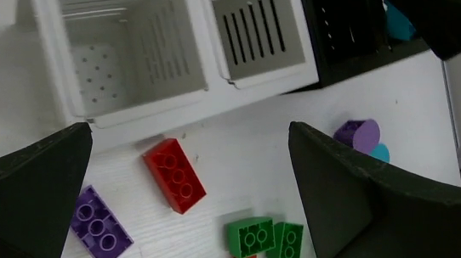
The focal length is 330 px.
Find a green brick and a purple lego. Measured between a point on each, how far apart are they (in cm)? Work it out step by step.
Green brick: at (250, 236), depth ≈ 34.4 cm
Purple lego: at (94, 224), depth ≈ 26.8 cm
Offset across the image ≈ 14.4 cm
Depth offset = 34.4 - 26.8 = 7.6 cm
Straight-line distance = √(offset across the image² + depth offset²) = √(14.4² + 7.6²) = 16.3 cm
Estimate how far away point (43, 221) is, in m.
0.108
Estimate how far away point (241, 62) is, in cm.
31.6
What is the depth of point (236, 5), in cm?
30.3
